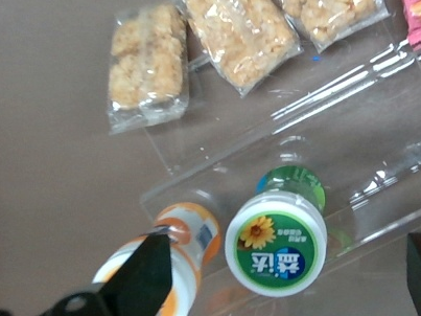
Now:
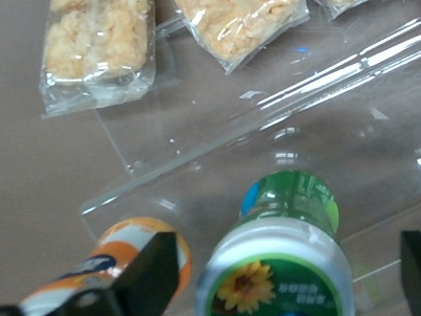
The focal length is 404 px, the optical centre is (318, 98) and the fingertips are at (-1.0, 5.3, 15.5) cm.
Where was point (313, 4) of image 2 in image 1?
[306, 41]
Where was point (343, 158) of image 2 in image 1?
[329, 157]
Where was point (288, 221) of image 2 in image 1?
[283, 192]
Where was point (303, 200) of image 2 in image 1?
[296, 183]
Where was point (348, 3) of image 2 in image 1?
[329, 41]
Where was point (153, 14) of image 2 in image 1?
[185, 54]
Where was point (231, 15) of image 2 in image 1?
[243, 53]
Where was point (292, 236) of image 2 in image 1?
[284, 201]
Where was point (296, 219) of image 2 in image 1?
[288, 192]
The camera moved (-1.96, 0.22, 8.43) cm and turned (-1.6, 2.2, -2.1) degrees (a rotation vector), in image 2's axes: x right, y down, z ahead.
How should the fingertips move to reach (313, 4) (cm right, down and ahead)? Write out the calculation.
Same point in image 1: (306, 41)
Lens distortion: small
With the camera's turn undone = (306, 41) rotated by (1.6, -2.2, 2.1) degrees = (293, 29)
Parallax in y = 29 − 4 = 25 px
Pixels from centre = 29 − 98 = -69 px
Depth = (focal length × move down − pixels from centre × move ahead) / parallax = (404 × 0.22 − (-69) × 8.43) / 25 = (88.88 − (-581.67)) / 25 = 670.55 / 25 = 26.8 cm
Right of the camera = (x − centre x) × depth / focal length = (313 − 318) × 26.8 / 404 = -0.3 cm
Down from the camera = (y − centre y) × depth / focal length = (4 − 98) × 26.8 / 404 = -6.2 cm
Offset = (right, down, depth) − fingertips = (-0.3, -6.2, 26.8) − (-1.0, 5.3, 15.5) = (0.7, -11.5, 11.3) cm
Between the fingers? no
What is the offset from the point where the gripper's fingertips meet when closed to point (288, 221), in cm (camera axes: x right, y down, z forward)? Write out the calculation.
Same point in image 1: (283, 192)
Lens distortion: small
With the camera's turn undone = (283, 192) rotated by (1.6, -2.2, 2.1) degrees = (264, 179)
Parallax in y = 179 − 221 = -42 px
Pixels from centre = 179 − 98 = 81 px
Depth = (focal length × move down − pixels from centre × move ahead) / parallax = (404 × 0.22 − 81 × 8.43) / (-42) = (88.88 − 682.83) / (-42) = -593.95 / (-42) = 14.1 cm
Right of the camera = (x − centre x) × depth / focal length = (288 − 318) × 14.1 / 404 = -1.0 cm
Down from the camera = (y − centre y) × depth / focal length = (221 − 98) × 14.1 / 404 = 4.3 cm
Offset = (right, down, depth) − fingertips = (-1.0, 4.3, 14.1) − (-1.0, 5.3, 15.5) = (0.0, -1.0, -1.4) cm
Between the fingers? maybe
